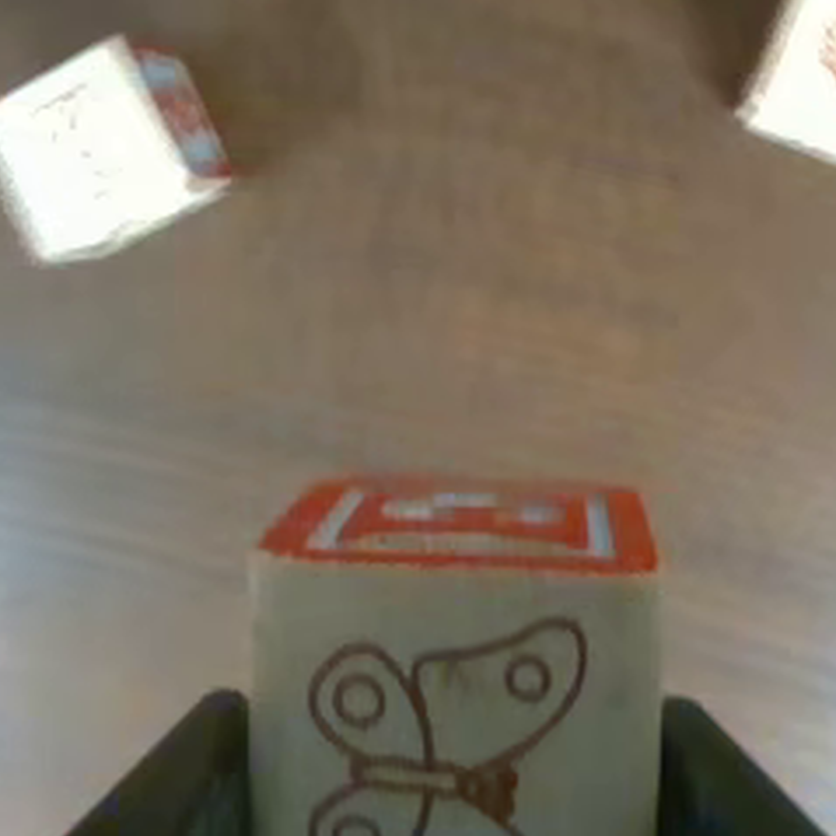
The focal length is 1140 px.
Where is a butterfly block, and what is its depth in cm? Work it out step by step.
Location: (459, 708)
Endpoints: (254, 720), (659, 728)
Apparent span = √((659 − 254)² + (728 − 720)²) = 405 px
True span ≈ 2.9 cm
Depth = focal length × true span ÷ apparent span = 1140 × 2.9 ÷ 405 = 8.2 cm
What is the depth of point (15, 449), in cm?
26.1
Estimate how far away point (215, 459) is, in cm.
25.3
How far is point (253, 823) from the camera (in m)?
0.084
